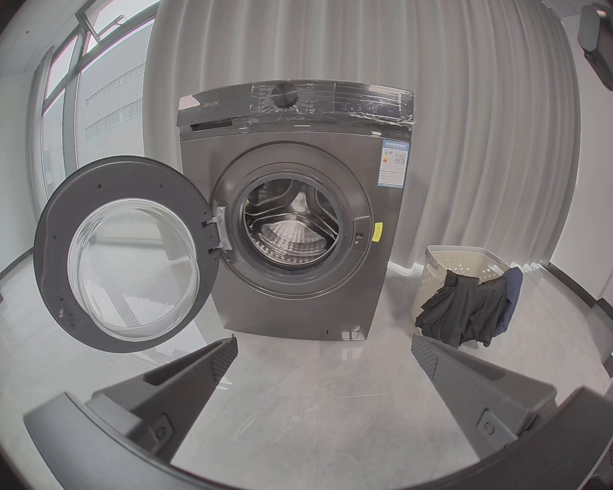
Question: i need the depth for the spot at pixel [186, 251]
Give it in centimetres. Round it. Digits only.
Answer: 37

Question: Report the depth value at the spot at pixel [310, 156]. Give it in centimetres. Round it. Digits only.
Answer: 41

Question: How far off is the spot at pixel [402, 308] from whoever took this picture? Give it in centimetres. Round it. Digits only.
Answer: 84

Question: Depth reading at the spot at pixel [319, 102]? Give it in centimetres. Round it. Digits only.
Answer: 34

Question: Depth comparison between the spot at pixel [415, 234] and the spot at pixel [190, 171]: which is farther?
Answer: spot at pixel [415, 234]

Question: I want to know how far the spot at pixel [328, 175] is from the camera. Give it in centimetres. Round it. Digits only.
Answer: 43

